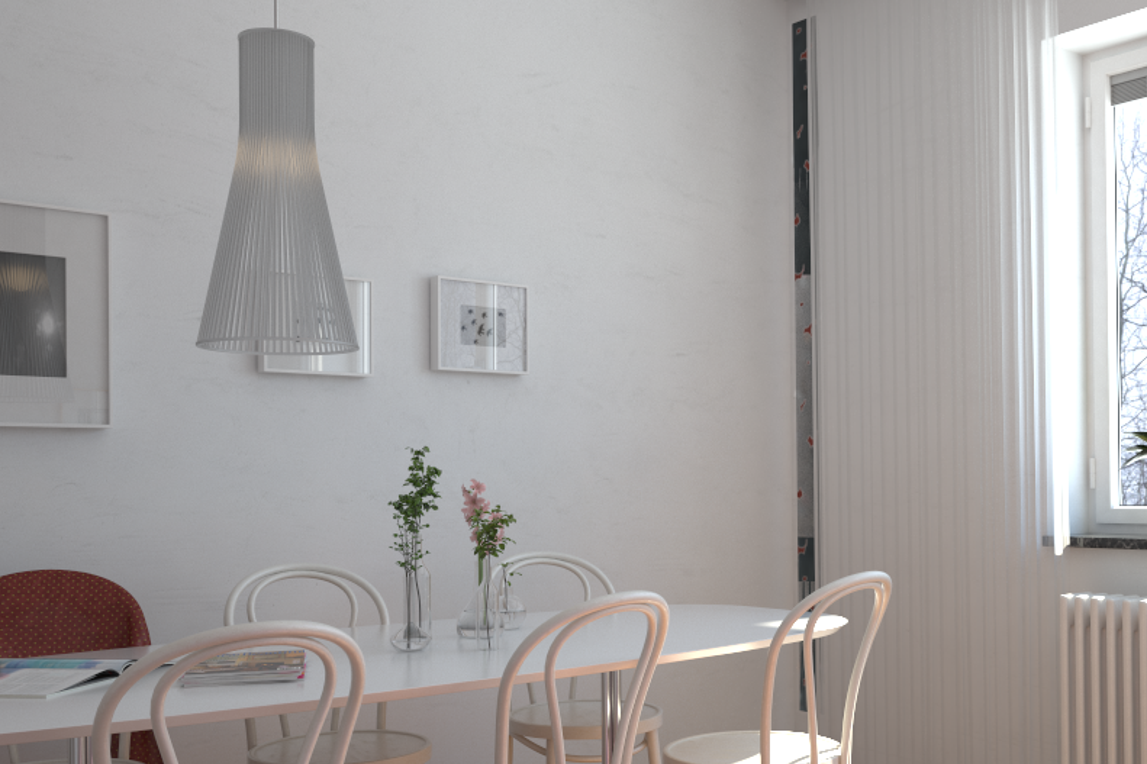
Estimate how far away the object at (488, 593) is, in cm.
262.8
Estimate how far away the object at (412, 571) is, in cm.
261.1
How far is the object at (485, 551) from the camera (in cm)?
285.3
